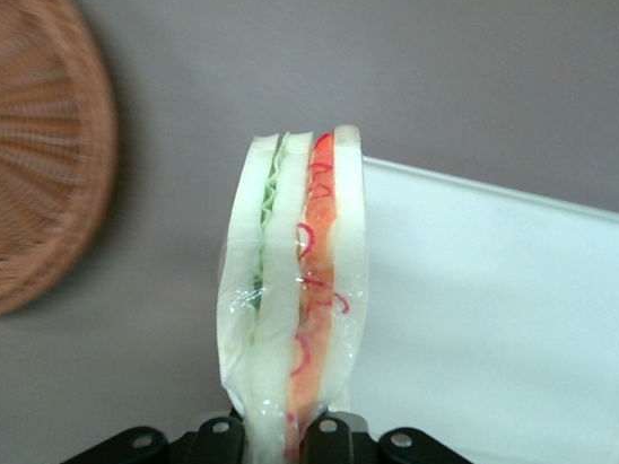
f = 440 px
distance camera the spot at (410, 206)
37.5 cm
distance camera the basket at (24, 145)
35.1 cm
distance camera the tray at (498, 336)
39.1 cm
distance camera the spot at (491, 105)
36.5 cm
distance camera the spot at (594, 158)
37.1 cm
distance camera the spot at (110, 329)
39.0 cm
